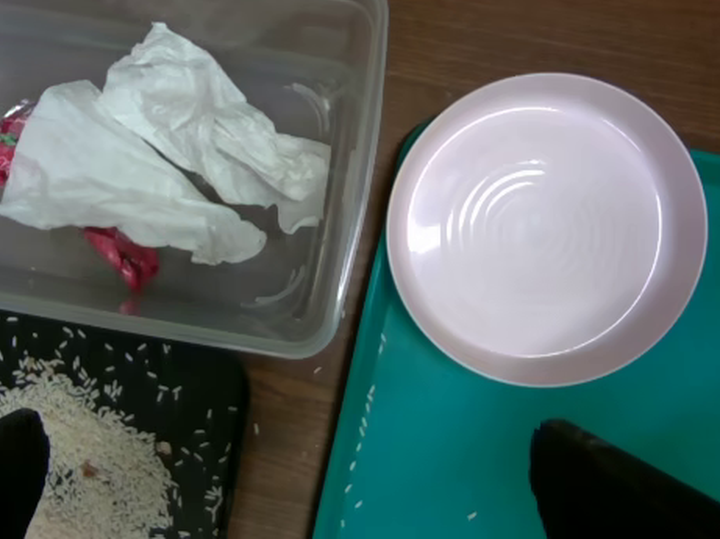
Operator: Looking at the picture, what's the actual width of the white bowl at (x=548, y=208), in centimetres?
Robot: 18.6
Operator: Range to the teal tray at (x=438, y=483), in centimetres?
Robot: 32.0
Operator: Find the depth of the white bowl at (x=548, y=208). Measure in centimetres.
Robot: 32.2
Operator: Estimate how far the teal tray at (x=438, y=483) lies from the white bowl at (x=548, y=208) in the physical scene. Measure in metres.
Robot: 0.188
